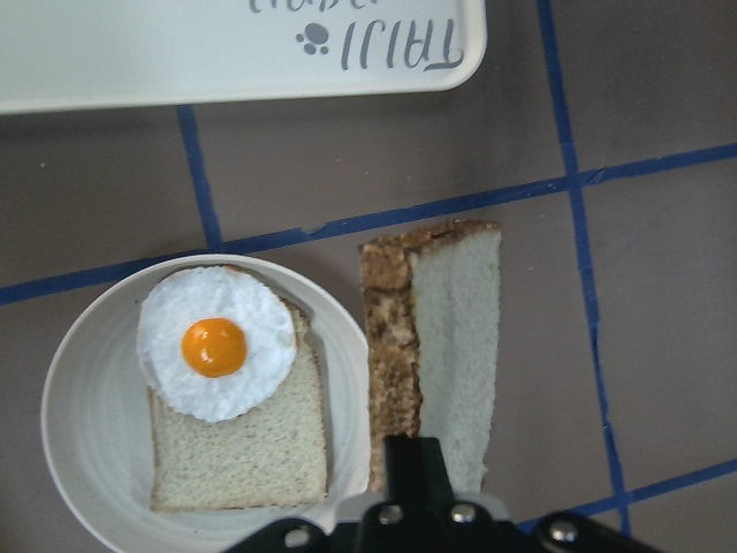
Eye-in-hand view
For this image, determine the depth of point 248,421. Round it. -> 33 cm from the camera.
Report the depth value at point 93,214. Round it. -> About 32 cm.
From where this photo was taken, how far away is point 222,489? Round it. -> Its depth is about 33 cm.
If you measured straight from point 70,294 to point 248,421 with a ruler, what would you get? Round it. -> Straight line: 13 cm.
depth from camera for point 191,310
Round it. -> 31 cm.
